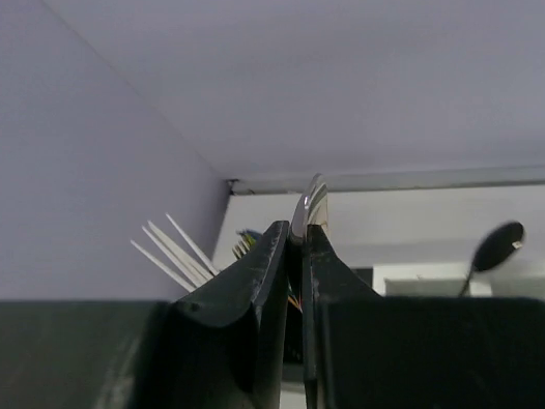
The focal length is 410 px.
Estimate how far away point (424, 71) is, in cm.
43.6
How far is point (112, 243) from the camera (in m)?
0.507
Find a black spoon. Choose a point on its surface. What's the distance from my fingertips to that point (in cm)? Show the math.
Where the fingertips would meet: pixel (298, 231), depth ≈ 14.9 cm
Black spoon: pixel (502, 241), depth ≈ 30.9 cm
Forward = object depth − fingertip depth = 30.9 − 14.9 = 16.0 cm
Right of the fingertips ≈ 15.0 cm
Down from the fingertips ≈ 2.6 cm
Straight-line distance = √(forward² + right² + down²) = √(16.0² + 15.0² + 2.6²) = 22.1 cm
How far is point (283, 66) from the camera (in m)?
0.467
